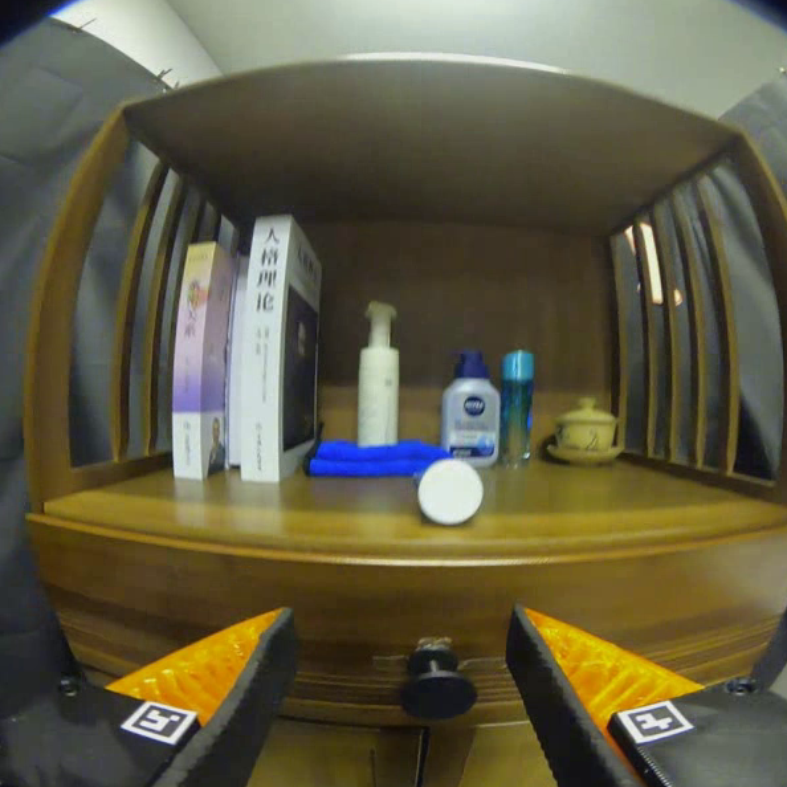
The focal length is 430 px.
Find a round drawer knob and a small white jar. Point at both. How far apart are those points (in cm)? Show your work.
Round drawer knob: at (436, 690), depth ≈ 16.5 cm
Small white jar: at (451, 492), depth ≈ 23.7 cm
Offset across the image ≈ 9.7 cm
Depth offset = 23.7 - 16.5 = 7.2 cm
Total distance = sqrt(offset across the image^2 + depth offset^2) = sqrt(9.7^2 + 7.2^2) = 12.1 cm
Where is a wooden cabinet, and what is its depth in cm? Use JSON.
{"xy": [414, 587], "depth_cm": 20.5}
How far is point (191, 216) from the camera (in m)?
0.363
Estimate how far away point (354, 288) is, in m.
0.533
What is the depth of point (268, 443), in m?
0.339
